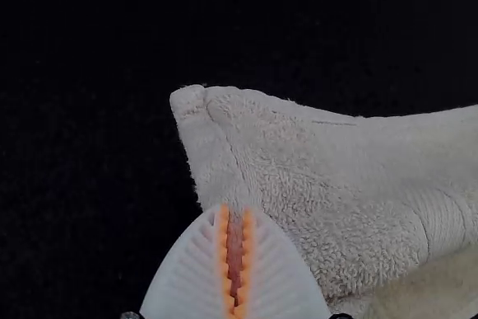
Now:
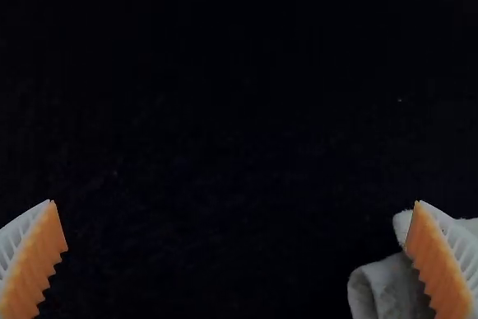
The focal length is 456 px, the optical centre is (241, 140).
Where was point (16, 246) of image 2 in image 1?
on the gripper
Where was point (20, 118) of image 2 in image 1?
out of view
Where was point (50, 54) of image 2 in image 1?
out of view
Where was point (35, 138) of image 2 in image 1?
out of view
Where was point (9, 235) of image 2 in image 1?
on the gripper
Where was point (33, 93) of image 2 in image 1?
out of view
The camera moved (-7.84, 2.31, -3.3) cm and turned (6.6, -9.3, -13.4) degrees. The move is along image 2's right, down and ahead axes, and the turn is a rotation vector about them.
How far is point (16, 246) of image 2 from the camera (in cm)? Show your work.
In image 1: it moves with the camera, so can't triangulate
Estimated depth ≈ 9.1 cm
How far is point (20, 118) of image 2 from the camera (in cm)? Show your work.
In image 1: out of view, so can't triangulate
Estimated depth ≈ 22.4 cm
